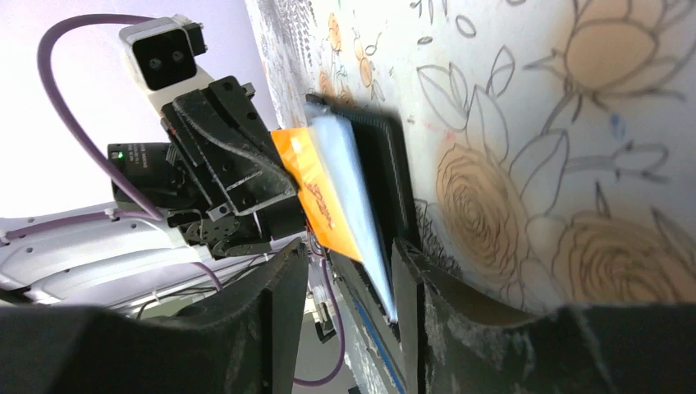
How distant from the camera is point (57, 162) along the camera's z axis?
66.0 cm

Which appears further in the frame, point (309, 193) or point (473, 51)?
point (309, 193)

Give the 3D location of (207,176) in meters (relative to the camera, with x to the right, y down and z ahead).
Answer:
(-0.116, -0.019, 0.285)

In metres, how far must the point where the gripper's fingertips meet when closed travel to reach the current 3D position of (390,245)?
0.02

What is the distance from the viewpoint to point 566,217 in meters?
0.07

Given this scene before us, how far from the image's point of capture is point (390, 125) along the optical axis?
0.13 metres

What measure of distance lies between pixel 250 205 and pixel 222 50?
0.53 meters

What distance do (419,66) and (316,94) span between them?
0.16 meters

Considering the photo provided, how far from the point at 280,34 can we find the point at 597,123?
0.32 meters

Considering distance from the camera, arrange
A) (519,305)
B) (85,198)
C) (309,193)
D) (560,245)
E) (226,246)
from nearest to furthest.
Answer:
(560,245) → (519,305) → (309,193) → (226,246) → (85,198)

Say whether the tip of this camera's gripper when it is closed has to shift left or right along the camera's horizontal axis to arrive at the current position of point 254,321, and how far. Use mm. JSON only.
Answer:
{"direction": "left", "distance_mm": 19}

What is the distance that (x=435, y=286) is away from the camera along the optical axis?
0.297 feet

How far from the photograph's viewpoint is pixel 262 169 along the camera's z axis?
0.813 feet

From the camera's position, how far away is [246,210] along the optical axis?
275 mm

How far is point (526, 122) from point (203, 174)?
0.868ft

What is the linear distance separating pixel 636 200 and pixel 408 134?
0.255 ft

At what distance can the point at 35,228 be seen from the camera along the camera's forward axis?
1.169 feet

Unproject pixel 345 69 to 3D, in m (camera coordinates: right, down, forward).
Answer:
(-0.003, -0.062, 0.167)

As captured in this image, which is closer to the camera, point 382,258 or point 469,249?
point 469,249

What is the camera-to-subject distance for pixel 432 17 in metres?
0.09

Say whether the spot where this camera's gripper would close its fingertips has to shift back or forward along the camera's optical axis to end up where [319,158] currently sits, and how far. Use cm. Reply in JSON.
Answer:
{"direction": "forward", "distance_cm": 2.8}

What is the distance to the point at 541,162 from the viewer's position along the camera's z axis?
0.222 feet

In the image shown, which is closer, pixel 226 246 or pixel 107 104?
pixel 226 246

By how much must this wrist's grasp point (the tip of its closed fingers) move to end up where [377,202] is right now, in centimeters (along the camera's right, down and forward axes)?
(1.2, -1.8, 0.6)

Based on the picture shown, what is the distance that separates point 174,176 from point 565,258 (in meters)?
0.34

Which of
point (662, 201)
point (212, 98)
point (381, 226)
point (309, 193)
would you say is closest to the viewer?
point (662, 201)

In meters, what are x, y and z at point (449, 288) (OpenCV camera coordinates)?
(0.025, 0.022, 0.089)
